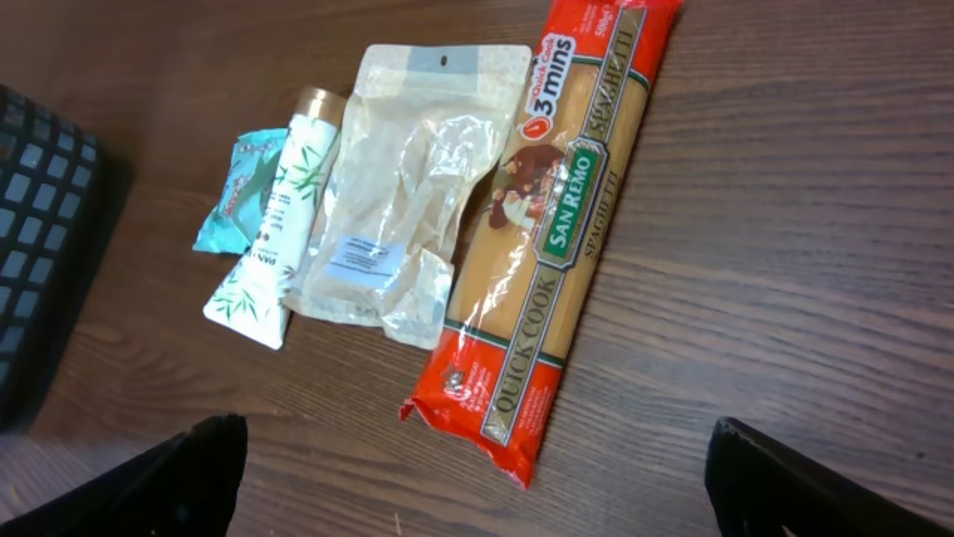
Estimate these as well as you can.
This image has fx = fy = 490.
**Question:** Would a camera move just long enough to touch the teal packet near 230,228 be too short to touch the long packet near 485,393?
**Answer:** No.

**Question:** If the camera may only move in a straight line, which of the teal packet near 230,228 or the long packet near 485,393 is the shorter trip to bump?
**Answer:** The long packet.

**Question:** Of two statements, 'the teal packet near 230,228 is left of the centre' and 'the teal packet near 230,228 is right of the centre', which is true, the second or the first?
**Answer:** The first.

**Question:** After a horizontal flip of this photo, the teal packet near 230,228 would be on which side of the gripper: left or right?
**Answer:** Right.

